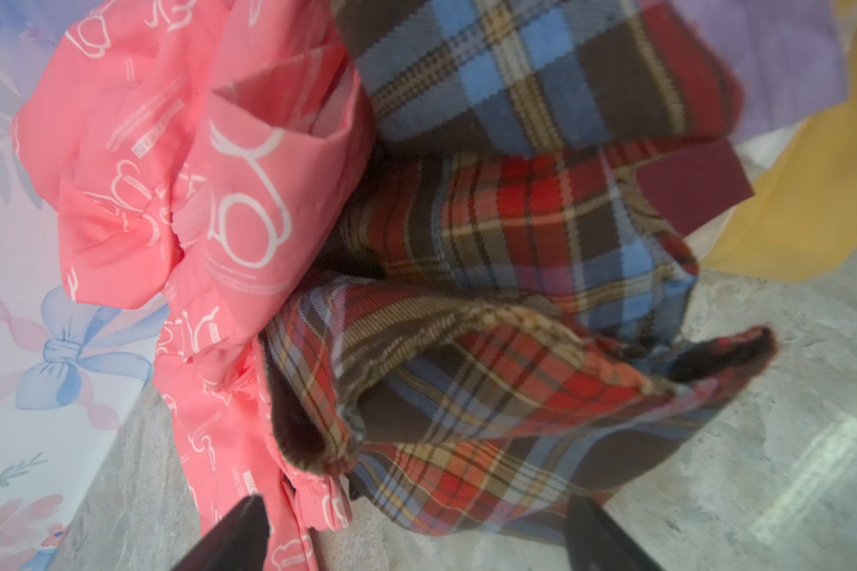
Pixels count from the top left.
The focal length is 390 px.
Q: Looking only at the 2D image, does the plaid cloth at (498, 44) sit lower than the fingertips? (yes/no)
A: No.
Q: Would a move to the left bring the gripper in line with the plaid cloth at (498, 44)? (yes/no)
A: No
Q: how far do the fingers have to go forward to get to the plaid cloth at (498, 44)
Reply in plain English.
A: The plaid cloth at (498, 44) lies ahead of the gripper tips, along the gripper axis, by 2.3 centimeters.
